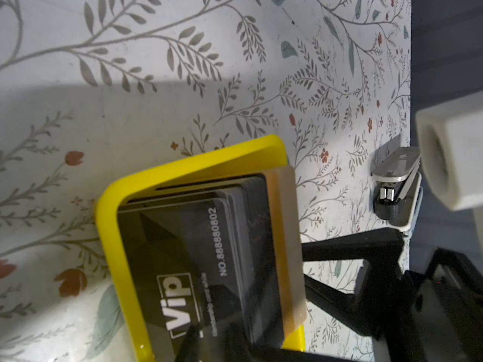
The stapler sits thirty-three centimetres from the gripper's fingertips.
